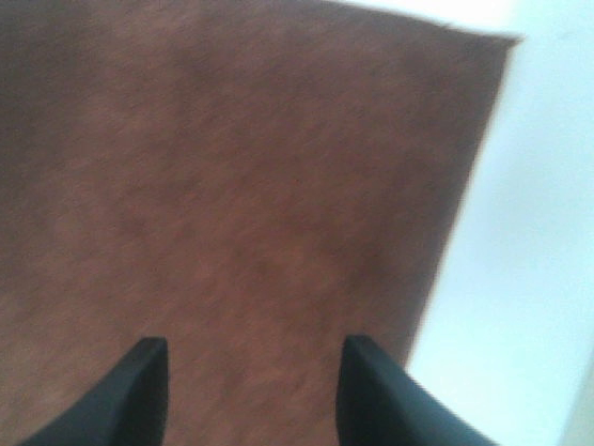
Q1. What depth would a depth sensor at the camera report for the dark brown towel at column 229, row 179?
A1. ~11.3 inches

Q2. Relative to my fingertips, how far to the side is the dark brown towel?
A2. left 0.3 inches

